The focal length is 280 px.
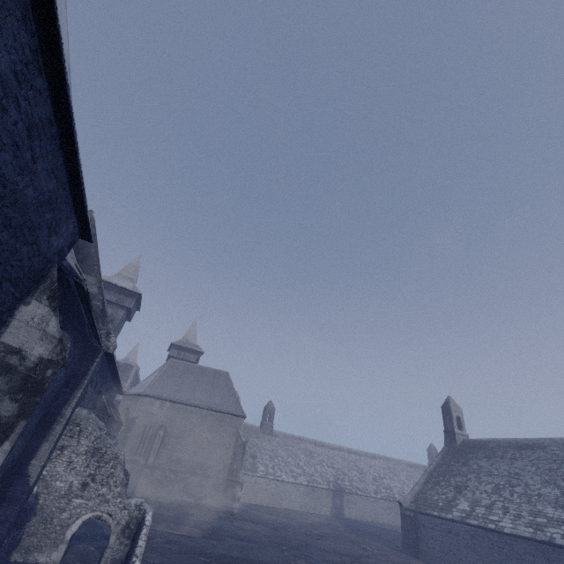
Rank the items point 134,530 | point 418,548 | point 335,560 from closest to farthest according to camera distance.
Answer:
point 134,530
point 335,560
point 418,548

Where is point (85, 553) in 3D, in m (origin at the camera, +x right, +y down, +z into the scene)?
(-7.52, 10.42, 10.81)

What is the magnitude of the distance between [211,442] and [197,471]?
2.34 m

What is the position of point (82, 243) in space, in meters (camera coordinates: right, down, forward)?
(-10.09, -1.94, 14.26)

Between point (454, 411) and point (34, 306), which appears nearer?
point (34, 306)

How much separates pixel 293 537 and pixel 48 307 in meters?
24.0

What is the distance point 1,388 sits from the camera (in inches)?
190

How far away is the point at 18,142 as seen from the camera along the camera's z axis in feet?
12.1

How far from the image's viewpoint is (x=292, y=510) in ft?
115

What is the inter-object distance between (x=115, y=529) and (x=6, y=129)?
1319 cm

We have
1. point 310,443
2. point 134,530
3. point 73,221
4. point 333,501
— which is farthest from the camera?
point 310,443

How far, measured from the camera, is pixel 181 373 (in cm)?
3062

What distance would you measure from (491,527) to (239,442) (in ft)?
63.3

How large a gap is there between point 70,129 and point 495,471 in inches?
1232

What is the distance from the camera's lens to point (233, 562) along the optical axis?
12906 mm

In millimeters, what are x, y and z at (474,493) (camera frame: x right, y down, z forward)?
(14350, 15729, 21016)

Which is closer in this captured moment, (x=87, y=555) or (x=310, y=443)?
(x=87, y=555)

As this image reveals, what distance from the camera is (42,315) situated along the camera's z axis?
17.9ft

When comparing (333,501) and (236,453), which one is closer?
(236,453)

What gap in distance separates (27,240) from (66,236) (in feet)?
4.24

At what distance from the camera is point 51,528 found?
32.2 feet

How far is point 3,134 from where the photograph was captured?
3404mm

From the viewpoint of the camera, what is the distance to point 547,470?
765 inches
